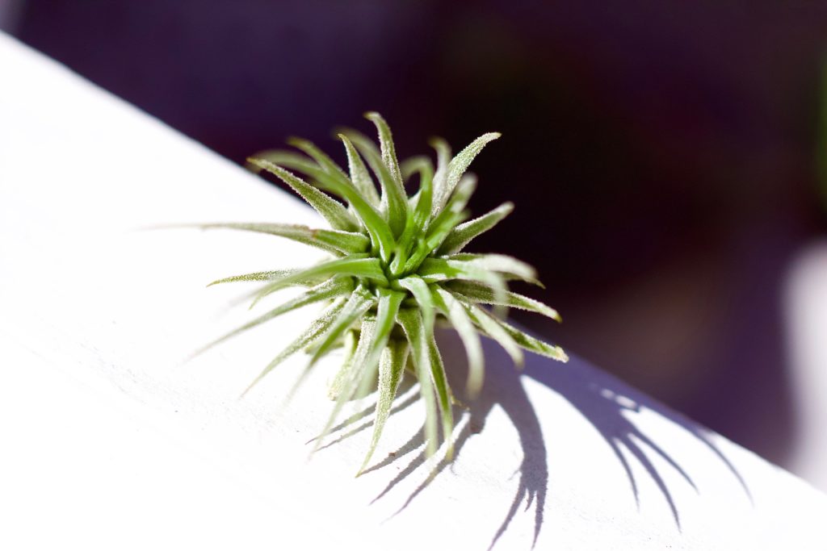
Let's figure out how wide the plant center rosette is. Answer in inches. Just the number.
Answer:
2.8
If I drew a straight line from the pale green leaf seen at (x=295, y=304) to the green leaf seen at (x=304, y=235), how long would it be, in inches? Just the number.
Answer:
0.6
